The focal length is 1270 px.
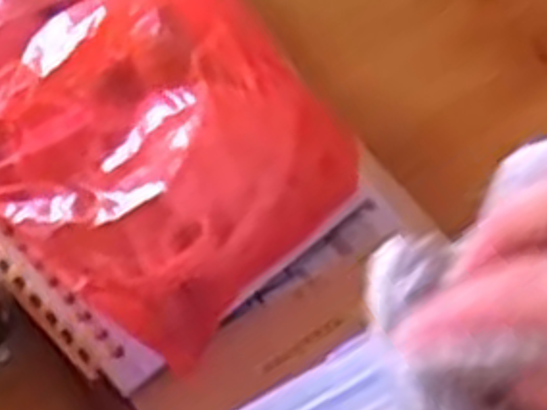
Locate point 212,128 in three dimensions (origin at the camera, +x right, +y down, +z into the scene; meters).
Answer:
(-0.021, -0.026, 0.428)

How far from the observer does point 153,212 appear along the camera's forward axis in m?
0.45

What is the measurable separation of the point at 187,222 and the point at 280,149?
0.136ft

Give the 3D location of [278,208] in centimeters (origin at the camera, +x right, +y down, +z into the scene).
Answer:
(0.1, 0.1, 44.9)

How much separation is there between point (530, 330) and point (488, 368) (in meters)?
0.01

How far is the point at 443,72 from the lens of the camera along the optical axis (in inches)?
22.31

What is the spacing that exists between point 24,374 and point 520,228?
219 mm

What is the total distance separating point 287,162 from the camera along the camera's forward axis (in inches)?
17.78

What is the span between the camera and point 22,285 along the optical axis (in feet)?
1.54

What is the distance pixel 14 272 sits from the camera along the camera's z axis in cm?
47.3

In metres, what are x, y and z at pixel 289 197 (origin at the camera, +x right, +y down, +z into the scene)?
(0.005, -0.003, 0.454)

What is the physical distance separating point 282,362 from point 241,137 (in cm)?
9.2

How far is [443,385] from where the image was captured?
33.5 centimetres

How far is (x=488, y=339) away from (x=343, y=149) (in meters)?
0.18

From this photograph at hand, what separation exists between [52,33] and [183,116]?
0.202 ft

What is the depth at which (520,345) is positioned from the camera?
32.4cm

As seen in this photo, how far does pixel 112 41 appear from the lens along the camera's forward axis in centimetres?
44.8

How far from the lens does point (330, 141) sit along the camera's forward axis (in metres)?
0.49
